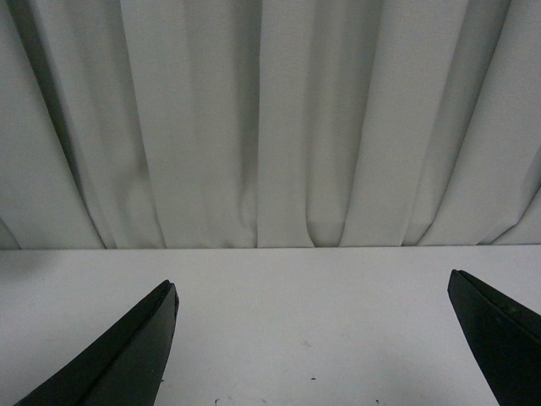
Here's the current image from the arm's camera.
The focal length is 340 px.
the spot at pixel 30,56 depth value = 0.39 metres.
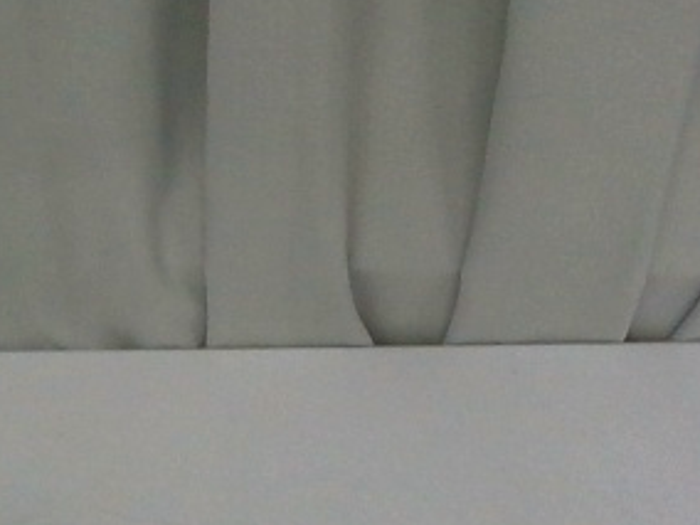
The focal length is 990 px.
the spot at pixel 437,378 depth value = 0.53 metres.
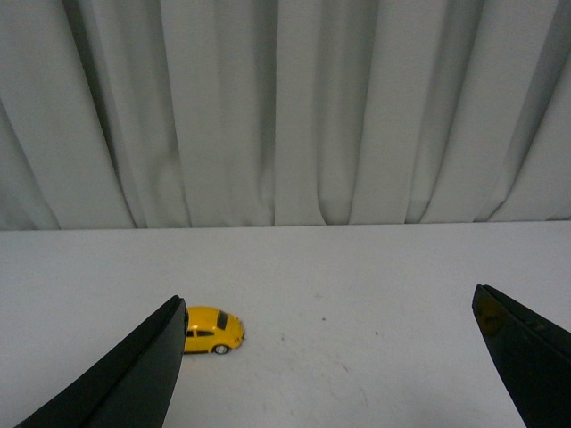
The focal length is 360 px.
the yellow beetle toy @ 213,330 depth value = 0.35 metres.
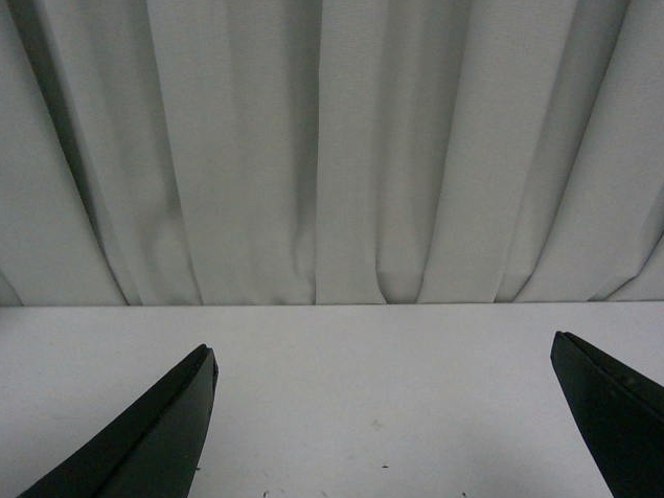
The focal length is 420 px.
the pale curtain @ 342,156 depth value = 0.39 metres.
